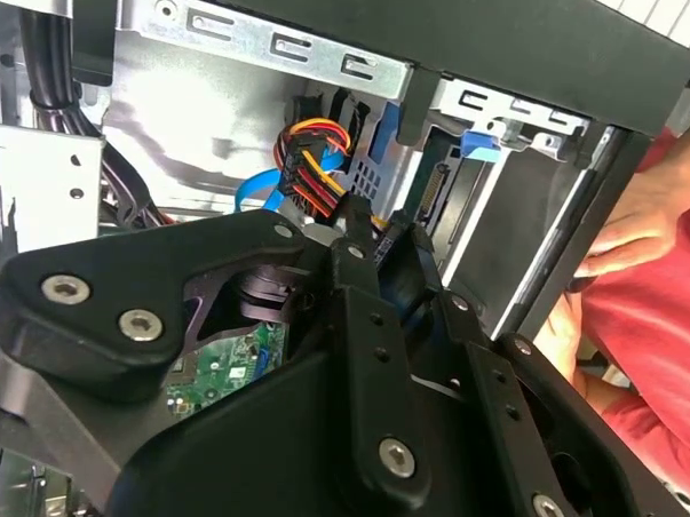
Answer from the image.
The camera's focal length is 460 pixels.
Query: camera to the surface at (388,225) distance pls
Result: The surface at (388,225) appears at a camera distance of 15.3 centimetres.
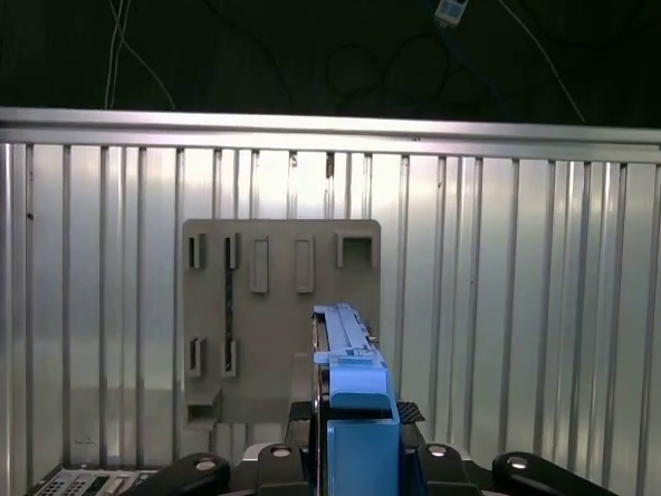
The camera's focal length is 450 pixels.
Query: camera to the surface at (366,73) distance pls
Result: The surface at (366,73) appears at a camera distance of 131.0 centimetres.
